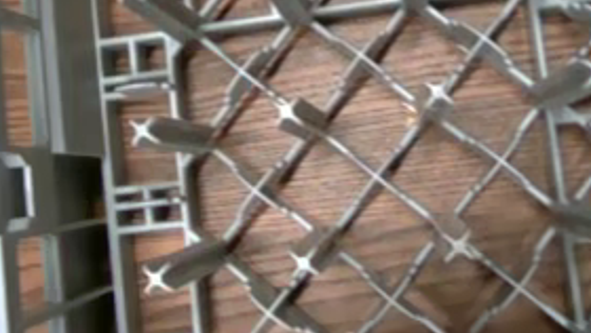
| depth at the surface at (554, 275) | 30.9 cm |
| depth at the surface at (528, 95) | 30.4 cm |
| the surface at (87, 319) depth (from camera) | 30.4 cm |
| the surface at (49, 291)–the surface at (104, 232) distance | 4.9 cm |
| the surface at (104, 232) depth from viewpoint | 32.5 cm |
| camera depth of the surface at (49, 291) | 28.2 cm |
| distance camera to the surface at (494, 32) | 31.0 cm |
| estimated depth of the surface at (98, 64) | 32.6 cm |
